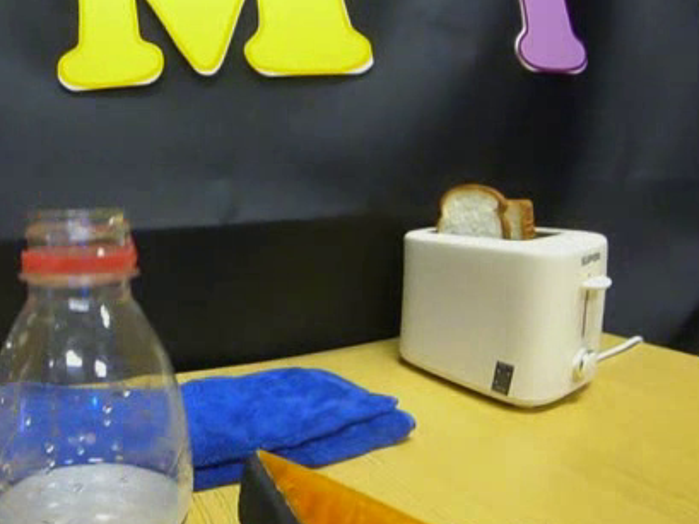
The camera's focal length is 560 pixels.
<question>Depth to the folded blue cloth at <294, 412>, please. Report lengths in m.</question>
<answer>0.356 metres</answer>
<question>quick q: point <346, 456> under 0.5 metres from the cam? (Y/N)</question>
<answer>Y</answer>
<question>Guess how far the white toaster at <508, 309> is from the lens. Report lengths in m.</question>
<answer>0.418 metres</answer>
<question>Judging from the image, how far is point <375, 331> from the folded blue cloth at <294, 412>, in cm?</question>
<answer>23.9 centimetres</answer>
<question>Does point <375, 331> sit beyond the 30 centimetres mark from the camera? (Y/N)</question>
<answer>Y</answer>
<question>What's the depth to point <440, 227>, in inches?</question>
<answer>20.9 inches</answer>
